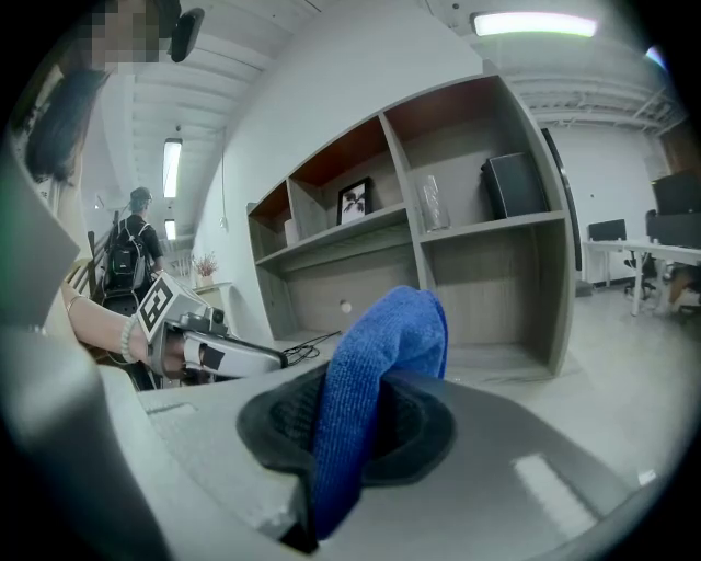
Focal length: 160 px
**Give me the range from the camera to pixel (314, 250).
[A] 58 centimeters
[B] 124 centimeters
[C] 27 centimeters
[D] 12 centimeters**
A

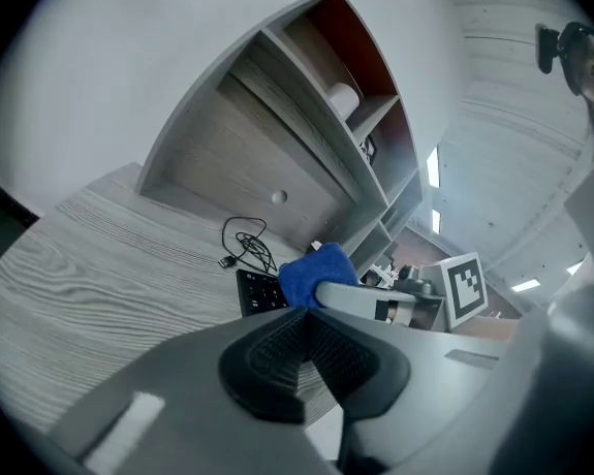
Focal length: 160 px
**Give me the range from the camera to pixel (210, 278).
[A] 27 centimeters
[B] 19 centimeters**
B

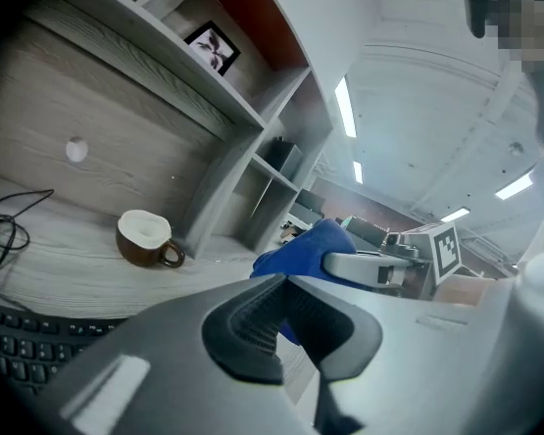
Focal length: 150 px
**Give me the range from the camera to pixel (205, 108).
[A] 12 centimeters
[B] 27 centimeters
[C] 40 centimeters
[D] 18 centimeters**
B

